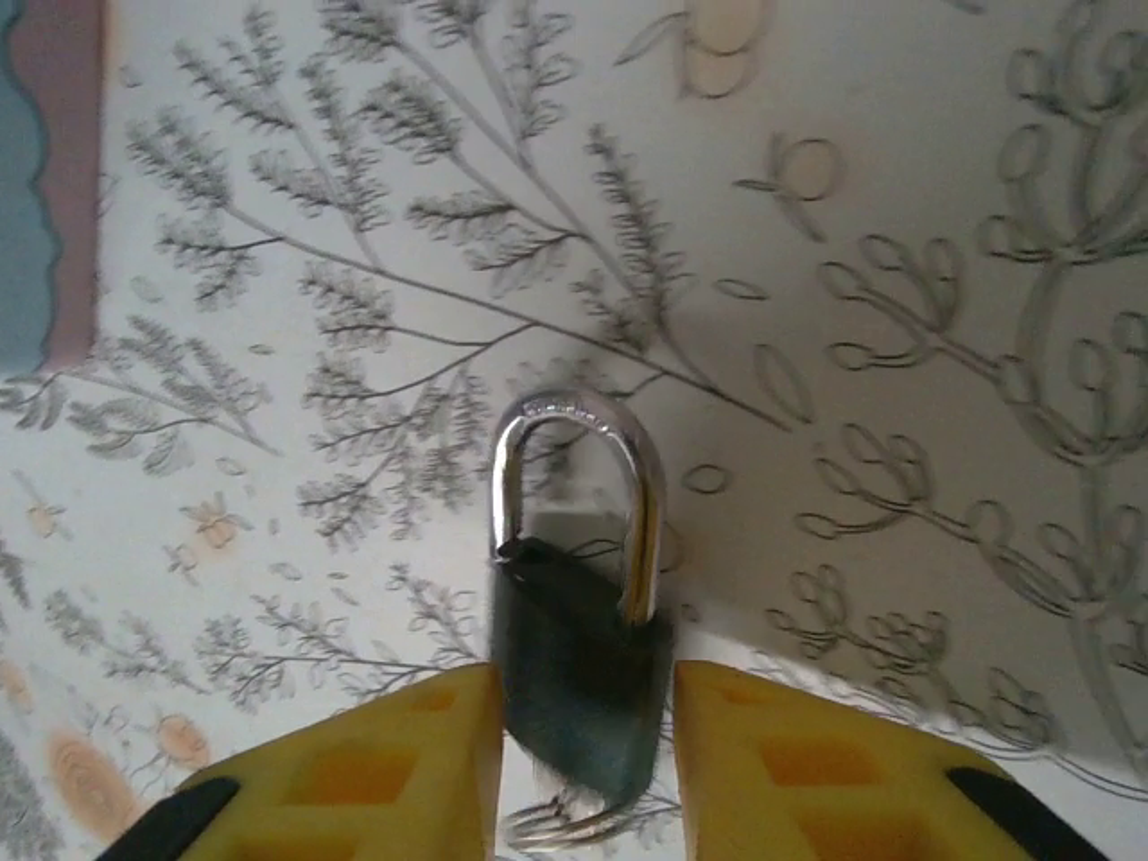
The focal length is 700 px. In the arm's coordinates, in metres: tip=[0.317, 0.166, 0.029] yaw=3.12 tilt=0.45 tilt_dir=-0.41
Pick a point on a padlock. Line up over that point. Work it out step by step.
Padlock: pixel (571, 673)
Where the gripper would land: (592, 690)
Offset right in the picture ≈ -0.003 m
Offset up in the picture ≈ 0.002 m
Picture right, in the arm's axes = (cos(yaw), sin(yaw)) = (cos(3.12), sin(3.12)) = (-1.000, 0.022)
Picture up, in the arm's axes = (-sin(yaw), cos(yaw)) = (-0.022, -1.000)
Move = offset right × picture right + offset up × picture up = -0.003 × (-1.000, 0.022) + 0.002 × (-0.022, -1.000) = (0.003, -0.002) m
New position = tip + move = (0.317, 0.166) + (0.003, -0.002) = (0.320, 0.164) m
Length of the move = √(0.003² + (-0.002)²) = 0.004 m
Already lined up (within 0.02 m)? 0.004 < 0.02, so yes
